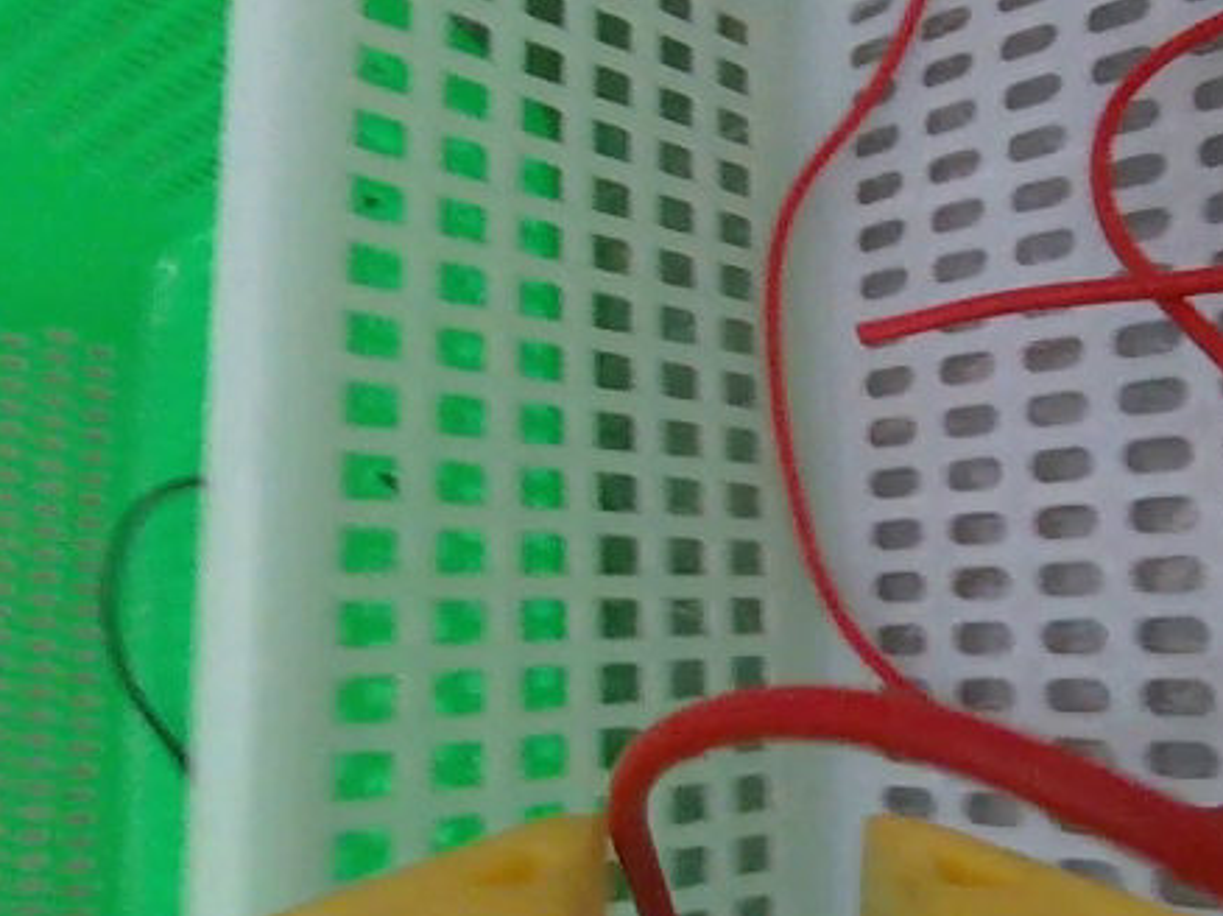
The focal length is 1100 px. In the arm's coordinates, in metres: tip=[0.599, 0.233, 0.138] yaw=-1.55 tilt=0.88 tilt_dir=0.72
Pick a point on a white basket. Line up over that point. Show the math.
White basket: at (1065, 523)
Spot straight below the gripper: (1132, 769)
Offset right in the image ~ -0.008 m
Offset up in the image ~ 0.039 m
Image right, in the arm's axes = (cos(yaw), sin(yaw)) = (cos(-1.55), sin(-1.55)) = (0.021, -1.000)
Image up, in the arm's axes = (-sin(yaw), cos(yaw)) = (1.000, 0.021)
Move = offset right * image right + offset up * image up = -0.008 * (0.021, -1.000) + 0.039 * (1.000, 0.021) = (0.039, 0.009) m
Goal = tip + move = (0.599, 0.233) + (0.039, 0.009) = (0.638, 0.242) m
Distance to move = sqrt(0.039**2 + 0.009**2) = 0.040 m
Lined up already (within 0.02 m)? 0.040 >= 0.02, so no
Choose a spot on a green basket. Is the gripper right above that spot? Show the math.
Green basket: at (34, 101)
Spot straight below the gripper: (1132, 769)
Offset right in the image ~ -0.266 m
Offset up in the image ~ 0.171 m
Image right, in the arm's axes = (cos(yaw), sin(yaw)) = (cos(-1.55), sin(-1.55)) = (0.021, -1.000)
Image up, in the arm's axes = (-sin(yaw), cos(yaw)) = (1.000, 0.021)
Move = offset right * image right + offset up * image up = -0.266 * (0.021, -1.000) + 0.171 * (1.000, 0.021) = (0.165, 0.270) m
Goal = tip + move = (0.599, 0.233) + (0.165, 0.270) = (0.764, 0.503) m
Distance to move = sqrt(0.165**2 + 0.270**2) = 0.316 m
Lined up (within 0.02 m)? 0.316 >= 0.02, so no
